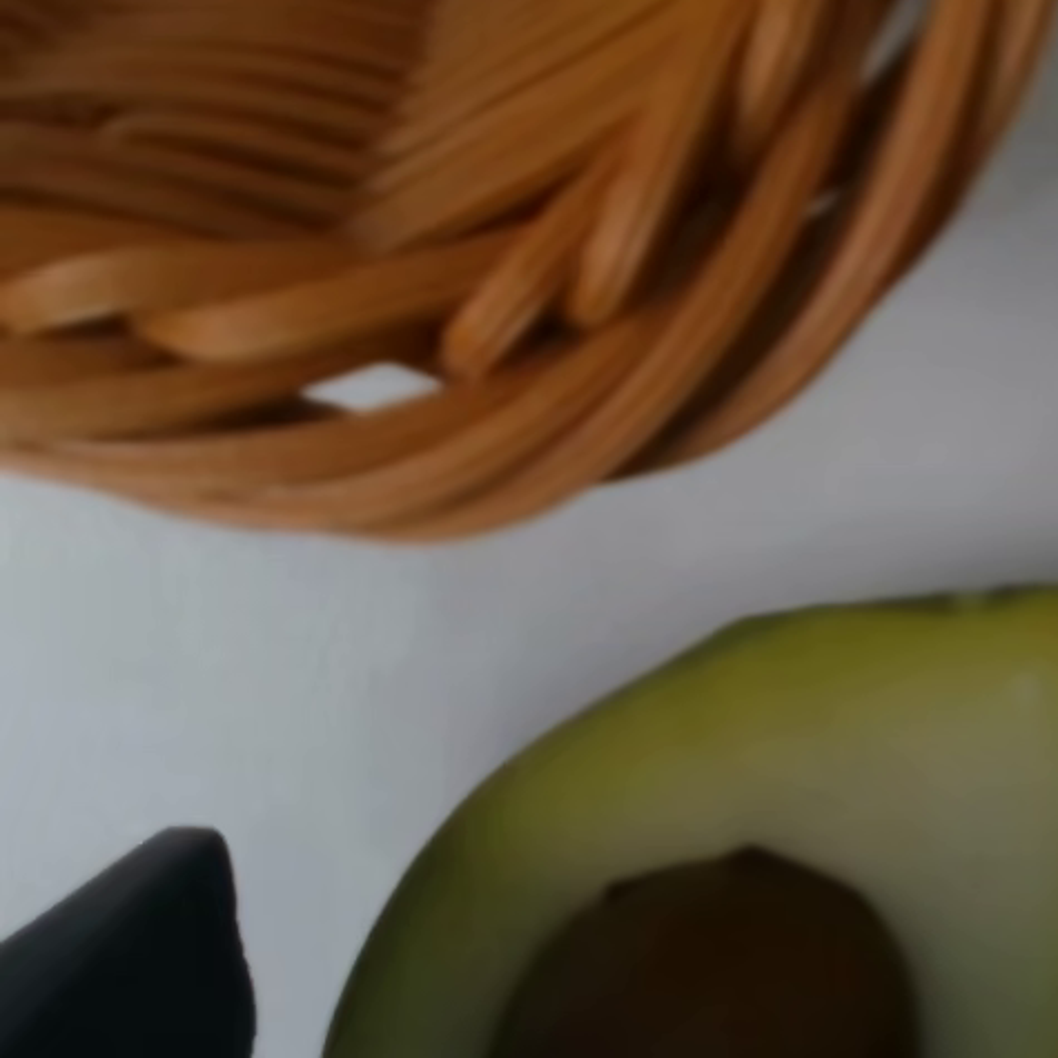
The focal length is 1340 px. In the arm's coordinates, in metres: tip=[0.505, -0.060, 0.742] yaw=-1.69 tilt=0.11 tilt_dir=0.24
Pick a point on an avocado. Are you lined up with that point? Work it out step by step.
Avocado: pixel (892, 814)
Going straight down, the gripper lands at: (762, 877)
Error right in the image ≈ 0.011 m
Error up in the image ≈ 0.007 m
Image right, in the arm's axes = (cos(yaw), sin(yaw)) = (cos(-1.69), sin(-1.69)) = (-0.119, -0.993)
Image up, in the arm's axes = (-sin(yaw), cos(yaw)) = (0.993, -0.119)
Move = error right × image right + error up × image up = 0.011 × (-0.119, -0.993) + 0.007 × (0.993, -0.119) = (0.006, -0.012) m
New position = tip + move = (0.505, -0.060) + (0.006, -0.012) = (0.511, -0.072) m
Distance to move = √(0.006² + (-0.012)²) = 0.013 m
Lined up (within 0.02 m)? 0.013 < 0.02, so yes
